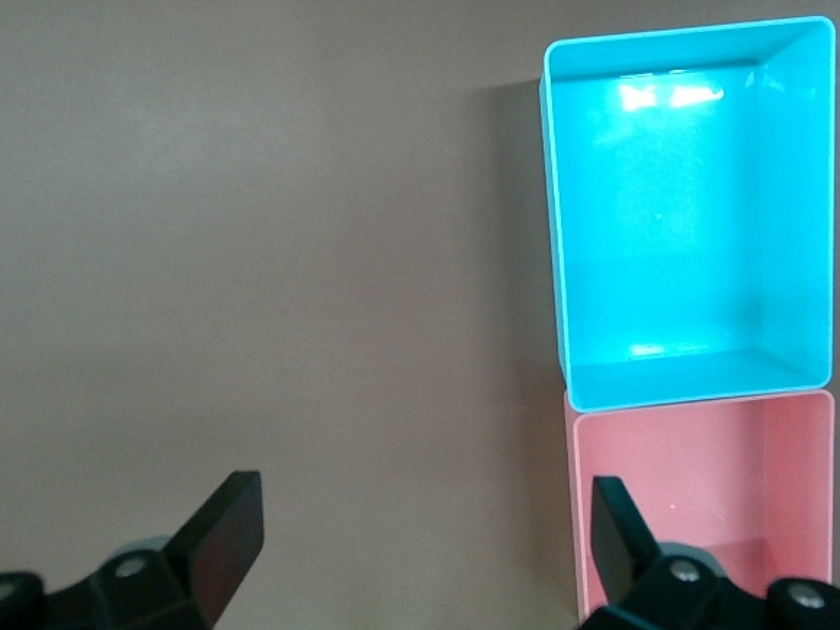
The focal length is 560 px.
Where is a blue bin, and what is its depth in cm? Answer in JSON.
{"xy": [689, 136], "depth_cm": 56.7}
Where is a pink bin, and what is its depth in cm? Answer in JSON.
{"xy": [728, 477], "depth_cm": 62.0}
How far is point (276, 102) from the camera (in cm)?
55.6
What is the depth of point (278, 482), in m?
0.617
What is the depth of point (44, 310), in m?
0.584
